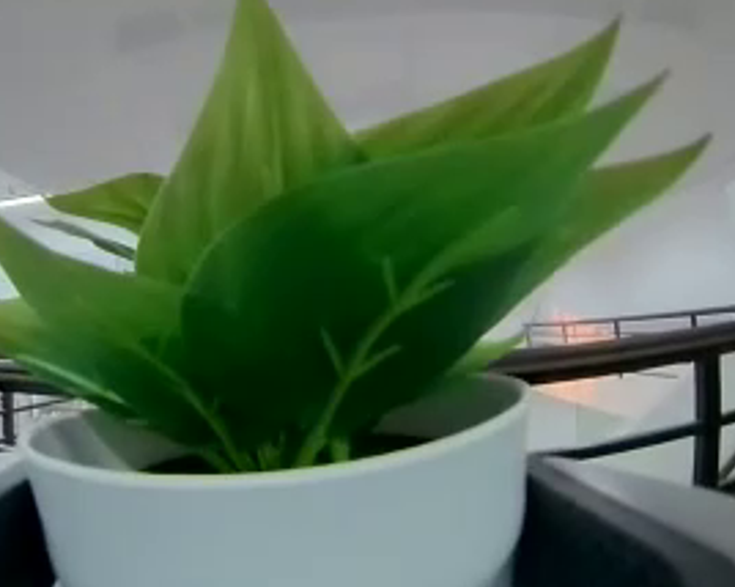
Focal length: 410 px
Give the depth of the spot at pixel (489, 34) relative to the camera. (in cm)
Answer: 342.3
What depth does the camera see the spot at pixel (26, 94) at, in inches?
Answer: 76.2
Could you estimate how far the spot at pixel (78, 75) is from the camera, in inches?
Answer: 96.8
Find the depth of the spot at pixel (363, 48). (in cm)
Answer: 350.6
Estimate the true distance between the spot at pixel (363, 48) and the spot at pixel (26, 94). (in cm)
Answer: 288.5
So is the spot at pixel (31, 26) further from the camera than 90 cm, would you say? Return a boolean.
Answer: true
